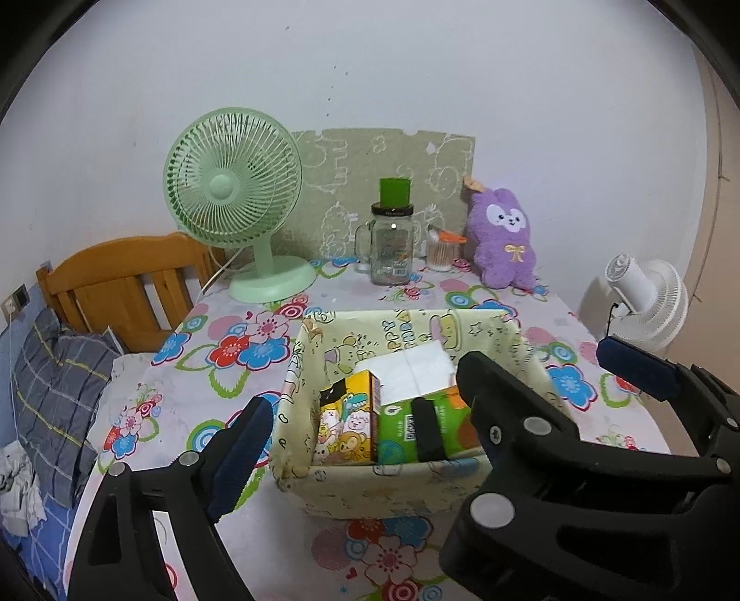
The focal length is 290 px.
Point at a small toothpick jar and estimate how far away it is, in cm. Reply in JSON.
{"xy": [442, 250], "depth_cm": 53.3}
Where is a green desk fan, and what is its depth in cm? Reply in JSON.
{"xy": [231, 199], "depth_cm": 32.1}
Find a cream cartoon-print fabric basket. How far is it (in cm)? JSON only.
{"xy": [296, 407], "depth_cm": 18.2}
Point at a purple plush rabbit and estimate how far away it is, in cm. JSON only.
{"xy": [502, 241], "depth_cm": 47.9}
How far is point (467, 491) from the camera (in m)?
0.158
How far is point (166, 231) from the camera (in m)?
0.536
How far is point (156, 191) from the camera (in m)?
0.473
